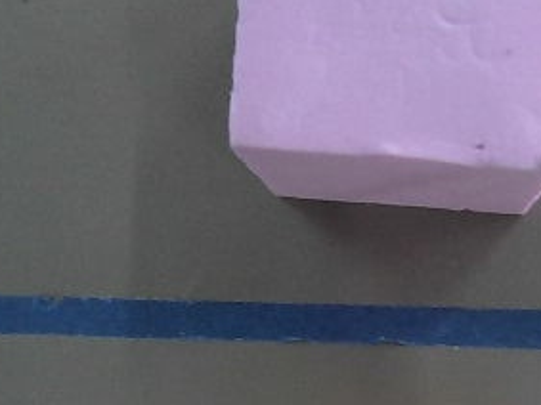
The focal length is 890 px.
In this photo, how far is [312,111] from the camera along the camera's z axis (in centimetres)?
16.7

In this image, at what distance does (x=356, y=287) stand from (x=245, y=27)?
77 millimetres

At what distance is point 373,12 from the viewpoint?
168 mm

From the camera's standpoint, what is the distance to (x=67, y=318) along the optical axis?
0.230 metres

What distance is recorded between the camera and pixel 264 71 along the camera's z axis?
169 mm

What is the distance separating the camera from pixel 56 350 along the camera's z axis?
229 mm

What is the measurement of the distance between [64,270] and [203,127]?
0.167 feet

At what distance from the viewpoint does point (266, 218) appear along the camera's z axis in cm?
22.6

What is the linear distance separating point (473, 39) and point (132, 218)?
10.4cm

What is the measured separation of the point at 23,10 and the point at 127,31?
2.7 centimetres

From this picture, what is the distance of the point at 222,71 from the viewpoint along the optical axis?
0.233 metres

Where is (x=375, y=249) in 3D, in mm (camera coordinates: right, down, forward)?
(26, 12, 221)

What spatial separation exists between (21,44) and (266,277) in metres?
0.087

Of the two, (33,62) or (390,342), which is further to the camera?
(33,62)

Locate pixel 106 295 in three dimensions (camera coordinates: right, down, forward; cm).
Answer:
(-4.1, 2.4, 23.0)

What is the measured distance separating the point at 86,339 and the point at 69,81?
2.60 inches

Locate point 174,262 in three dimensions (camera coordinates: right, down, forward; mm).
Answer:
(-24, 15, 228)

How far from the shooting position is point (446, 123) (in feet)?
0.536

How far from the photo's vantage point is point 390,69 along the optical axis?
16.6cm
